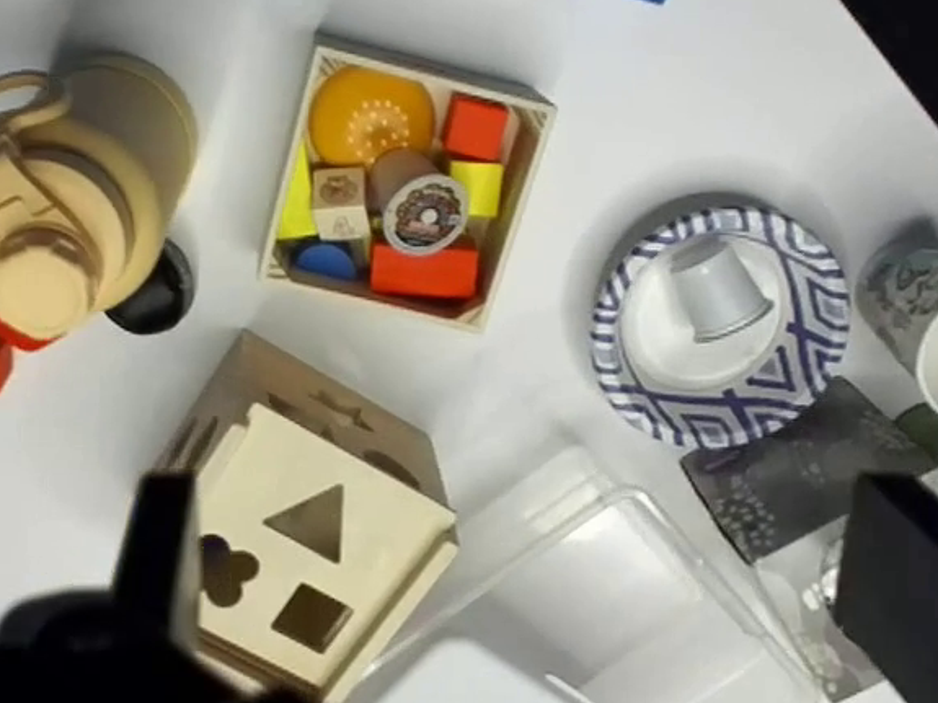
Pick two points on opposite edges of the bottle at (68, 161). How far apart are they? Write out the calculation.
True span ≈ 10.6 cm
Endpoints: (46, 74), (107, 308)
Apparent span = √((107 − 46)² + (308 − 74)²) = 242 px
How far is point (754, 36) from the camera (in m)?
0.68
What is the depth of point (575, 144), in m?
0.70
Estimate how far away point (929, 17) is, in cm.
142.0
